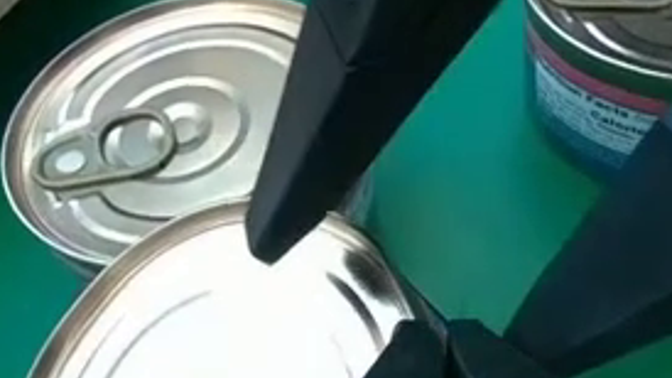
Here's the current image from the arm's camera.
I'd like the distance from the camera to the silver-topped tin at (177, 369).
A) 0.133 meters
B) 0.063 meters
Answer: A)
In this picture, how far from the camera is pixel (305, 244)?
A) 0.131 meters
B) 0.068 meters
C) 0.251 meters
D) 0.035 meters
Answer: A)
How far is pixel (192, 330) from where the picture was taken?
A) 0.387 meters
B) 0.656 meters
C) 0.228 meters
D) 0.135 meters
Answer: D)
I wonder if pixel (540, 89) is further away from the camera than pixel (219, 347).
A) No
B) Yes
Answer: B)
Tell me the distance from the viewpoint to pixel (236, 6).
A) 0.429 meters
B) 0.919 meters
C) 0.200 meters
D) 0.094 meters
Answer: C)
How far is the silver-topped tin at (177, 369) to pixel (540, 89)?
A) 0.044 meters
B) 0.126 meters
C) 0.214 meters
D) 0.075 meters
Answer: B)
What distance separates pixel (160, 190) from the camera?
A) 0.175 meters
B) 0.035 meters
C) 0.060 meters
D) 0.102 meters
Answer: A)
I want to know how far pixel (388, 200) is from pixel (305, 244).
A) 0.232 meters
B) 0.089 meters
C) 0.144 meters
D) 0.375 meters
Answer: B)
